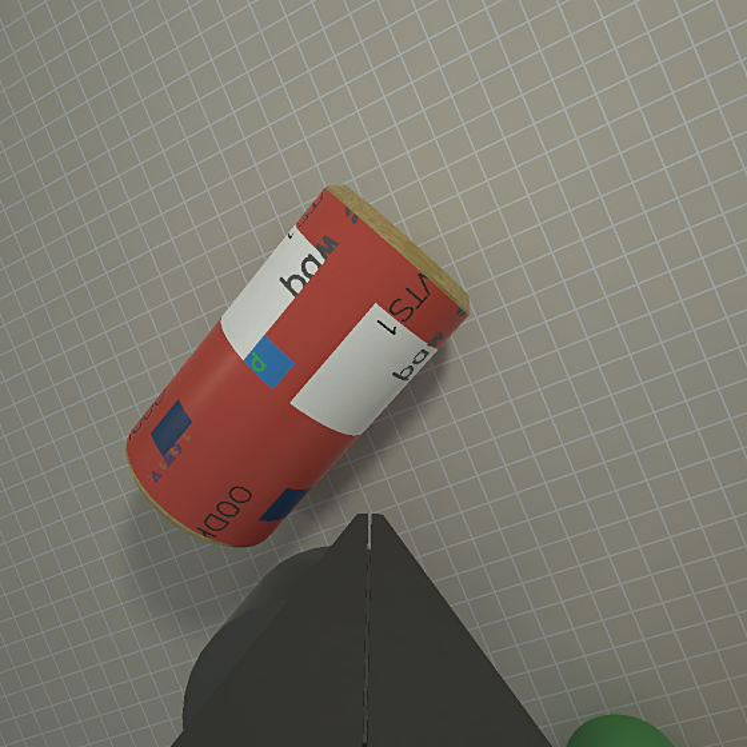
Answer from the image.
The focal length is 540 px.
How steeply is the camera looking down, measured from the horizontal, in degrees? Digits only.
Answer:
79
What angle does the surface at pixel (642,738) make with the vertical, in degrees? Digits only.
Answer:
8
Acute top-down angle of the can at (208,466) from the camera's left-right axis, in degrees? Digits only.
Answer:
48
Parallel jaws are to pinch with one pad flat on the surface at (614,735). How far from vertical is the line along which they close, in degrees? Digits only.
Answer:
81
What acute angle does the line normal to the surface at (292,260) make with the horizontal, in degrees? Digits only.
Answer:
56
